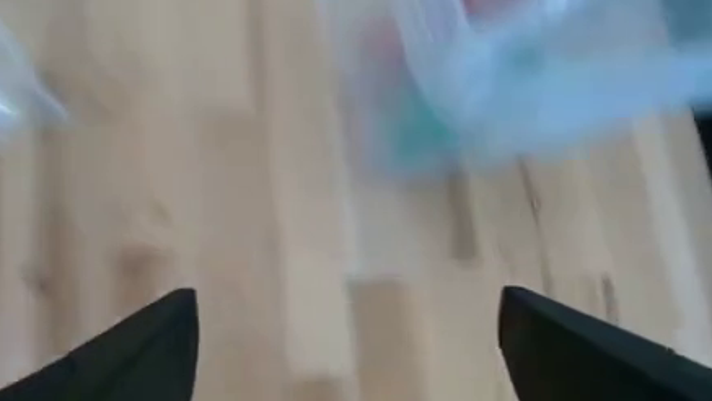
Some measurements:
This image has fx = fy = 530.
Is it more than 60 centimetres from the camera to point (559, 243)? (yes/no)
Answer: no
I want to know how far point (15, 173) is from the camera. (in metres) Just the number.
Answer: 0.27
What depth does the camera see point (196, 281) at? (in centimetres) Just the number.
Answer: 28
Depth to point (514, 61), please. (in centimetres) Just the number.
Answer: 19
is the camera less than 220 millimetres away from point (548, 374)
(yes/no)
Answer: yes
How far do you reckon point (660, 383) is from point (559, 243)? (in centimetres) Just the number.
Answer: 29
